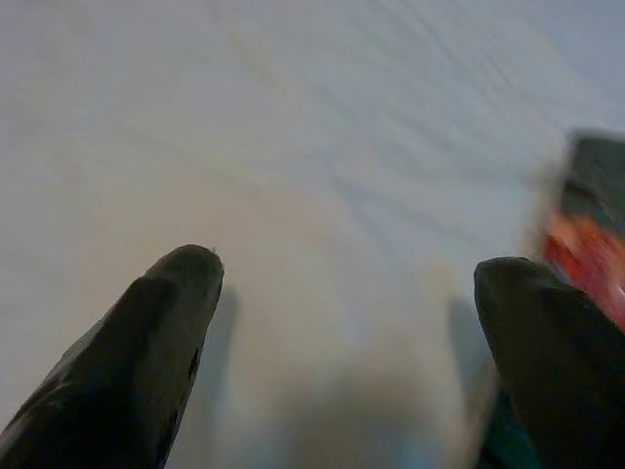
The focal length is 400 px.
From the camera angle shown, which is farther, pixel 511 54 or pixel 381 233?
pixel 511 54

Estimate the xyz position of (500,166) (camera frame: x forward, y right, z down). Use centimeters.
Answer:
(16.8, 7.7, -3.0)

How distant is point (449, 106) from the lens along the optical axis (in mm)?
192

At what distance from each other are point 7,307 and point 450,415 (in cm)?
14.2

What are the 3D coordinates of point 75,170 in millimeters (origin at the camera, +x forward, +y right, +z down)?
(166, -103, -28)

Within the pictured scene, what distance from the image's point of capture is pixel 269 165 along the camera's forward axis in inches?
6.64

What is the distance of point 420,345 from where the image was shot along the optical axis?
123mm

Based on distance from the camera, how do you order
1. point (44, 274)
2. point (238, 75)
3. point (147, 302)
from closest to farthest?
1. point (147, 302)
2. point (44, 274)
3. point (238, 75)

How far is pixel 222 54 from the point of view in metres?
0.218

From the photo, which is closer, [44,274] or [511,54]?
[44,274]

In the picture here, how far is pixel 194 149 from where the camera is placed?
0.174m

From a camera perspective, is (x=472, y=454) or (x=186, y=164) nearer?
(x=472, y=454)

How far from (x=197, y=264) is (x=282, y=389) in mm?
48

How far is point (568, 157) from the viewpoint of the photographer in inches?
6.58

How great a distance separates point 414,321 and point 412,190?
58mm

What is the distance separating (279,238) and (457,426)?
0.082 metres

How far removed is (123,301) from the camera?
0.071 metres

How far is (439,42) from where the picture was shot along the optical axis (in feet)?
0.741

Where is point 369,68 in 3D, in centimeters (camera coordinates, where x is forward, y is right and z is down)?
(21.1, 2.7, -9.0)

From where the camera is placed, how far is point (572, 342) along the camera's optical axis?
0.065m

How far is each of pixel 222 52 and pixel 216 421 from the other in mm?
191

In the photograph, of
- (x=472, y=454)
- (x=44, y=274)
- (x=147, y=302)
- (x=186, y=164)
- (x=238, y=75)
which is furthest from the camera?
(x=238, y=75)

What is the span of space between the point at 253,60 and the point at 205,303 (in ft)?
0.550
